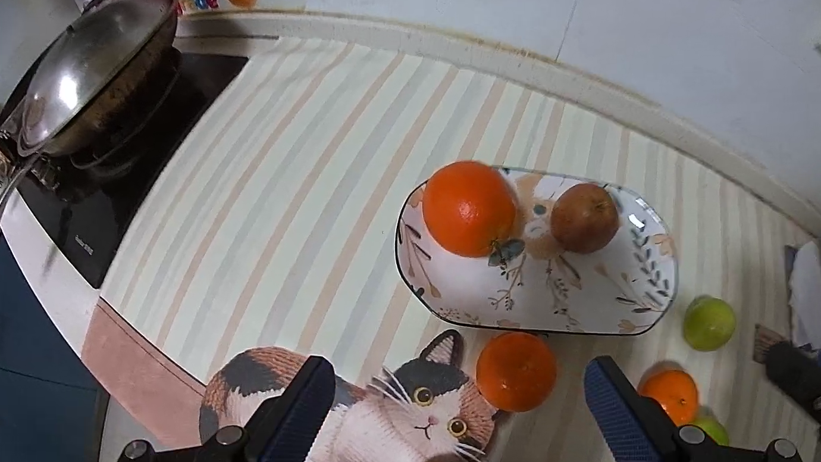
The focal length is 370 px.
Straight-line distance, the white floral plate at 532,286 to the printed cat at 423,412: 5.8 inches.
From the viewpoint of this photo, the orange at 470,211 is 10.7 inches away.
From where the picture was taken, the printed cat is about 11.3 inches away.
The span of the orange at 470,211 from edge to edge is 3.0 inches.
